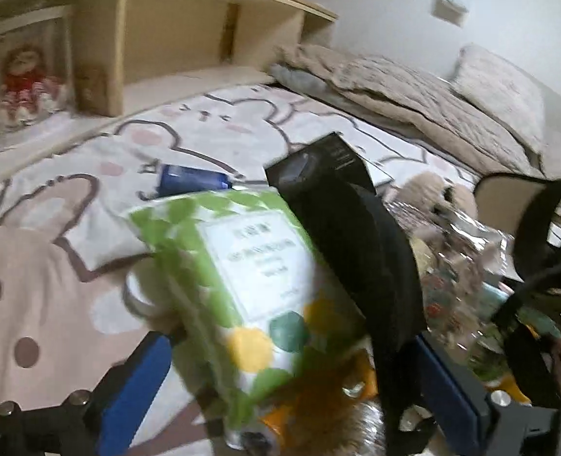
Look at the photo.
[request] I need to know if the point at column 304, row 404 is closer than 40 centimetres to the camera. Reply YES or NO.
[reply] YES
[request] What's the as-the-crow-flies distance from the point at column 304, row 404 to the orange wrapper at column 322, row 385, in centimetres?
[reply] around 1.7 centimetres
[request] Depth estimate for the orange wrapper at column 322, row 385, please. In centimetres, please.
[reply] around 15.6 centimetres
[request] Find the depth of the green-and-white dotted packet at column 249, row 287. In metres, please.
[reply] around 0.175 metres
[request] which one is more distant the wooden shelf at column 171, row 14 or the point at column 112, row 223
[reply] the wooden shelf at column 171, row 14
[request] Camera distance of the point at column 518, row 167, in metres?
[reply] around 0.663 metres
